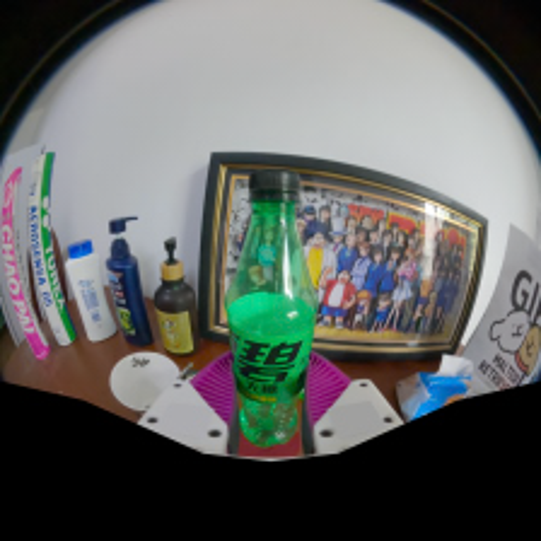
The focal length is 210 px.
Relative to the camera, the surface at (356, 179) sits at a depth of 30.7 cm.
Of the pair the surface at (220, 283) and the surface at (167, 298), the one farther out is the surface at (220, 283).
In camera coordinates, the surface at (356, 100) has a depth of 29.1 cm.
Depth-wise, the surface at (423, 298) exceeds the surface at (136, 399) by 17.0 cm.
